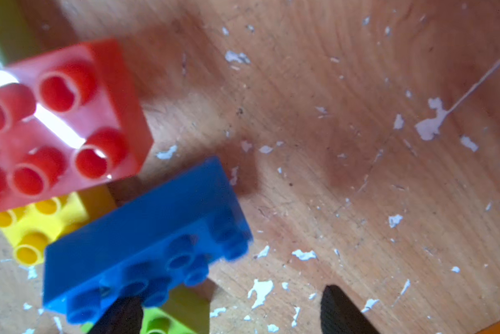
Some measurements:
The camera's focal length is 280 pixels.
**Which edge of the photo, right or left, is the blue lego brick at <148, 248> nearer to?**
left

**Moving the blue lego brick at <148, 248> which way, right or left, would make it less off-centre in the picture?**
right

